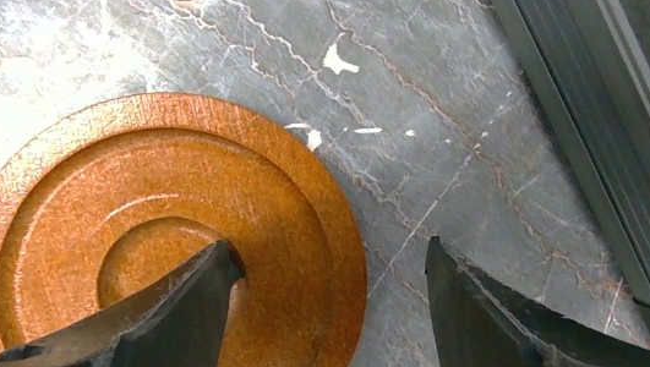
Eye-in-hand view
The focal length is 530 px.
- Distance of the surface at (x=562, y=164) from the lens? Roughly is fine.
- 7 inches.
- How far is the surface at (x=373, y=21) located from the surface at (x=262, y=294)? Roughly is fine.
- 3 inches.
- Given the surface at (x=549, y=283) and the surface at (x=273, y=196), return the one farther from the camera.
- The surface at (x=549, y=283).
